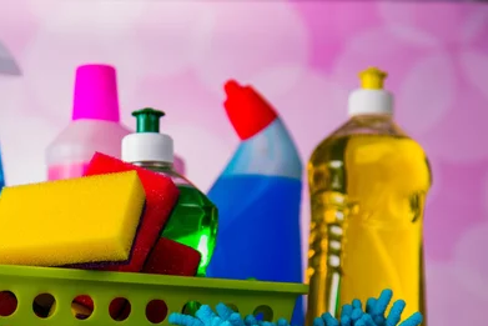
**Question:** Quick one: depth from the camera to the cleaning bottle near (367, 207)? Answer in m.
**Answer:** 1.141 m

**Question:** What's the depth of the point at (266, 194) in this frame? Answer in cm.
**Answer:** 111.7 cm

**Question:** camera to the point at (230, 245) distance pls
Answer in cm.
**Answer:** 111.6 cm

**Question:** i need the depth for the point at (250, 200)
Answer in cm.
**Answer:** 111.6 cm

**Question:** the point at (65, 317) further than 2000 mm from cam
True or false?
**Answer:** False

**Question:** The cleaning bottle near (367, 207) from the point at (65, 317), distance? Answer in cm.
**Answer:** 30.9 cm

